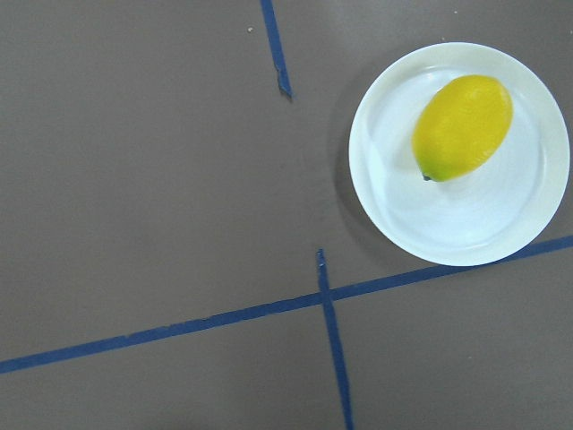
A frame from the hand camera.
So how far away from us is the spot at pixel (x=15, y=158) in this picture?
34.8 cm
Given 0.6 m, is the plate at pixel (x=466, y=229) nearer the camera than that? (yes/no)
Yes
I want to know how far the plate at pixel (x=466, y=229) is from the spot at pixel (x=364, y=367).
14.6 cm
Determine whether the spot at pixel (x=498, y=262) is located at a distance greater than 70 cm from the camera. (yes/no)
No
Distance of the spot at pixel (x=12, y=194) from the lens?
34.7 cm
